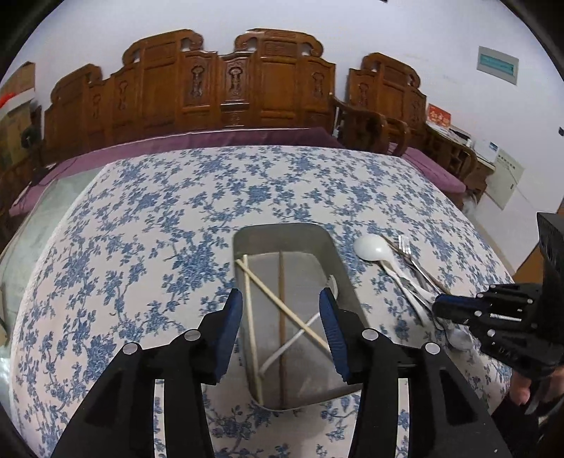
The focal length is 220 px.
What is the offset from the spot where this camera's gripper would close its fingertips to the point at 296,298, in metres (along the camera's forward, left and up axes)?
(0.130, -0.019, -0.038)

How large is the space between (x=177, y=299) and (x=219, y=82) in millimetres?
1214

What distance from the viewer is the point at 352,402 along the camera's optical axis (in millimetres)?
171

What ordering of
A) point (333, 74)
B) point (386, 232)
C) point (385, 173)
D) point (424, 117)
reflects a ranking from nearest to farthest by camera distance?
point (386, 232) < point (385, 173) < point (333, 74) < point (424, 117)

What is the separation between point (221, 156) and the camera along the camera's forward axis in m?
0.54

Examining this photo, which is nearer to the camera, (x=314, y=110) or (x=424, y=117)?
(x=314, y=110)

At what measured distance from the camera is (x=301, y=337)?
225 millimetres

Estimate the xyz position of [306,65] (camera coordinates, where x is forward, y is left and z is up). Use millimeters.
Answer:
(972, -147, 1037)

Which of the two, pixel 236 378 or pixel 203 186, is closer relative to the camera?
pixel 236 378

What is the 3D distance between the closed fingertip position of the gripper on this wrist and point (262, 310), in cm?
12.4

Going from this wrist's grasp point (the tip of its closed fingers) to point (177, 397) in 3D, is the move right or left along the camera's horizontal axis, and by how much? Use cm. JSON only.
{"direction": "left", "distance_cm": 3.2}

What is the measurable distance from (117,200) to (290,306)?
42.8 centimetres

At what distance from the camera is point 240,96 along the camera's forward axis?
1.02 meters

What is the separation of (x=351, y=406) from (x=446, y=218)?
0.51m

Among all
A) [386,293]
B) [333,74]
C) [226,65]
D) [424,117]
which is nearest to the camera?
[386,293]

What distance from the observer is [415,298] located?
0.26 m

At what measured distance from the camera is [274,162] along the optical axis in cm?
53.2

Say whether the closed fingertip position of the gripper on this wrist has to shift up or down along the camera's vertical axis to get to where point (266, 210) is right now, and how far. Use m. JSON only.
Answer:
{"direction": "up", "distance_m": 0.088}

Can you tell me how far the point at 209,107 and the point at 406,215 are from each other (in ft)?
3.74

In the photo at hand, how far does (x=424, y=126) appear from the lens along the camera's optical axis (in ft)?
4.09

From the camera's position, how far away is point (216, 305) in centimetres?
24.3

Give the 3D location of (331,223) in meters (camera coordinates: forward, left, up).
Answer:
(0.374, -0.088, 0.028)

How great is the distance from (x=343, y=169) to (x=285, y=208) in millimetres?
260

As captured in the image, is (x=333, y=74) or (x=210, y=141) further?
(x=333, y=74)

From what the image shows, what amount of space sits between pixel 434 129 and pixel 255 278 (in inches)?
68.13

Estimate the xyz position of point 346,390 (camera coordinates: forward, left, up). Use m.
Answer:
(0.181, -0.069, -0.160)

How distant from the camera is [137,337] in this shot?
0.19m
